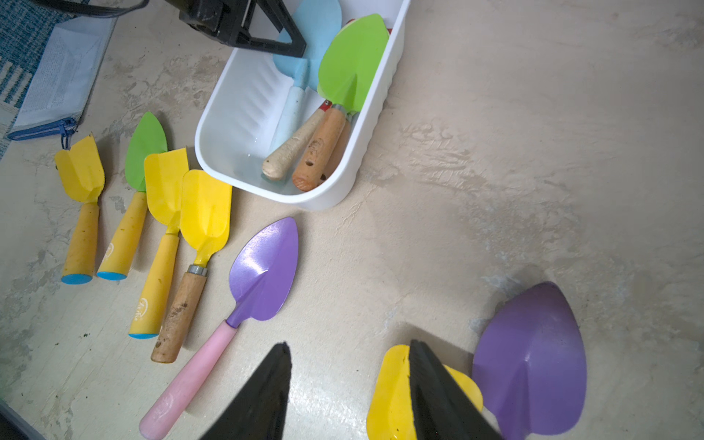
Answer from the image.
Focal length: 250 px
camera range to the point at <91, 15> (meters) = 0.47
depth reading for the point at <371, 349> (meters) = 0.22
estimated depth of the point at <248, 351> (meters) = 0.25
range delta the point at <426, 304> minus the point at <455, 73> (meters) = -0.05
